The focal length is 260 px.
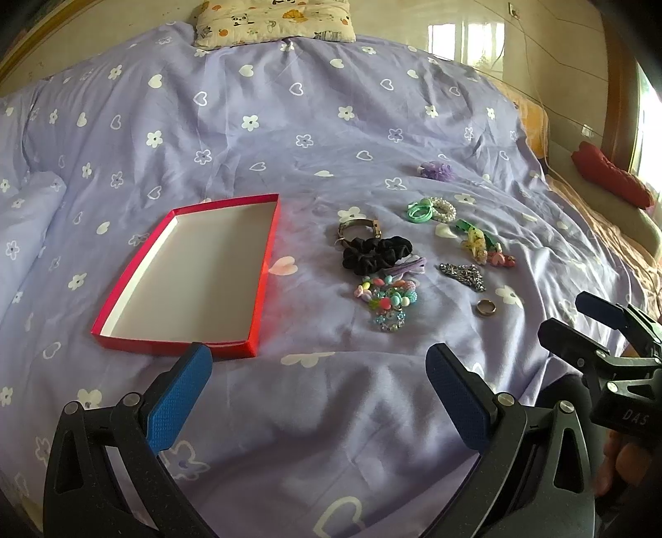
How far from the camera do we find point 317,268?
12.05 inches

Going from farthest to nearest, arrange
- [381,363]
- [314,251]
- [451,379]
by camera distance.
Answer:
[314,251]
[381,363]
[451,379]

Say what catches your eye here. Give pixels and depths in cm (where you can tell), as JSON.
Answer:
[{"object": "colourful bead bracelet", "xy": [387, 296]}, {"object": "silver chain", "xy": [464, 276]}, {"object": "empty red box", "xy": [135, 331], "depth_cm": 24.4}, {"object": "red cushion", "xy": [612, 181]}, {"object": "metal ring", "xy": [484, 307]}, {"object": "black scrunchie", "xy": [373, 252], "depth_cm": 31.2}]

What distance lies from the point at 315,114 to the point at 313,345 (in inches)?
22.64

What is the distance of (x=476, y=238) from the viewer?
0.310m

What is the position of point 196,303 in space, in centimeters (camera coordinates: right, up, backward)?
(-14.5, -3.6, -27.7)

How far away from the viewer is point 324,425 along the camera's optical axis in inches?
5.81

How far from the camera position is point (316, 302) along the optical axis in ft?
0.863

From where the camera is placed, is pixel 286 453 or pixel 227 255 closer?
pixel 286 453

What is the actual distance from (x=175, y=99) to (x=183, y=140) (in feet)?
0.372

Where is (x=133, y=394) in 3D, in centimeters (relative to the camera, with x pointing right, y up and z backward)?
(-6.4, -4.2, -6.3)

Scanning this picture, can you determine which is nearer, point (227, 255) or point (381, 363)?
point (381, 363)

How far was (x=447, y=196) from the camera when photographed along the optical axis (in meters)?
0.441

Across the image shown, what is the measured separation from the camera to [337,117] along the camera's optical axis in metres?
0.571

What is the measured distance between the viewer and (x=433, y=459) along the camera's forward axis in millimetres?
129

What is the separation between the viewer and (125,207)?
1.446 feet

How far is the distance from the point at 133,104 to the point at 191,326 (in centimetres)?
57.7

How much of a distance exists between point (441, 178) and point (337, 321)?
1.391 feet
